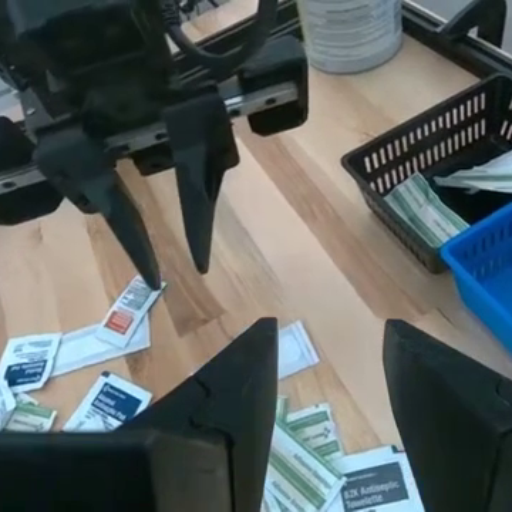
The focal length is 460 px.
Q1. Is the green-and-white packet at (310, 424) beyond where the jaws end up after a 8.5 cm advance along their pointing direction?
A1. Yep.

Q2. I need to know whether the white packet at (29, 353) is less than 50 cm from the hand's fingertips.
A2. Yep.

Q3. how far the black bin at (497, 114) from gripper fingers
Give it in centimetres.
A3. 34 cm.

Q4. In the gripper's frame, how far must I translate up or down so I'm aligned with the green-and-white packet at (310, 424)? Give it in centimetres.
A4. 15 cm down.

